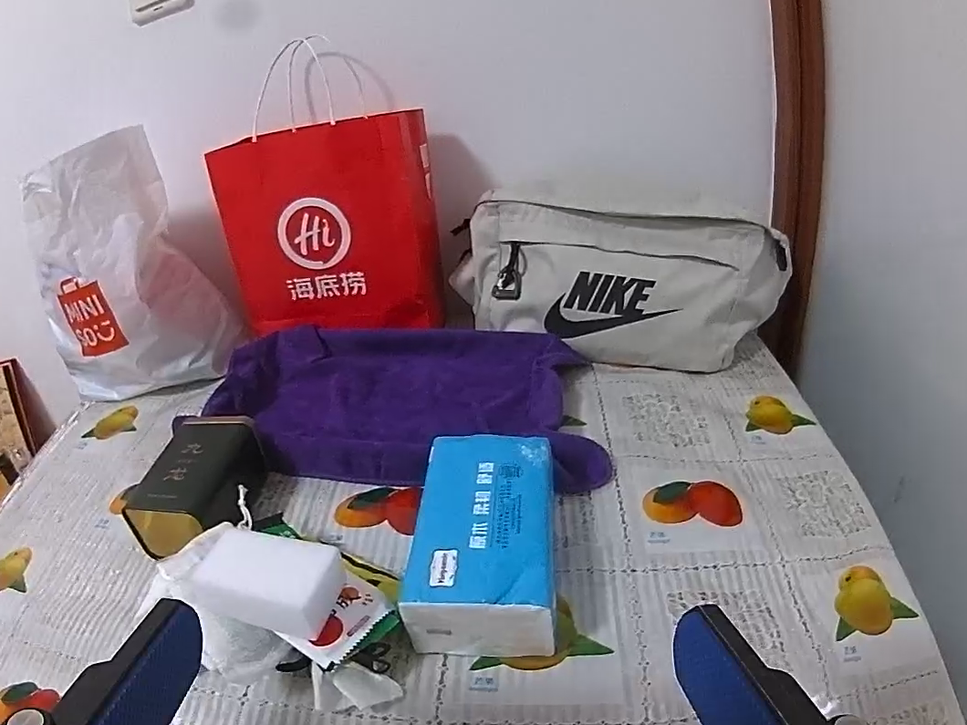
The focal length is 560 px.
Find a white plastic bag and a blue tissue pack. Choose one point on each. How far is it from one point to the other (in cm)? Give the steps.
White plastic bag: at (139, 320), depth ≈ 56.1 cm
Blue tissue pack: at (478, 588), depth ≈ 30.9 cm
Offset in the image plane ≈ 42.4 cm
Depth offset = 56.1 - 30.9 = 25.2 cm
Distance = √(offset in the image plane² + depth offset²) = √(42.4² + 25.2²) = 49.3 cm
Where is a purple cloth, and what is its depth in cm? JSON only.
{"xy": [357, 407], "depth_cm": 56.6}
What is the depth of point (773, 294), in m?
0.564
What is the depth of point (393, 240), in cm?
57.3
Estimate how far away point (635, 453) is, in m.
0.467
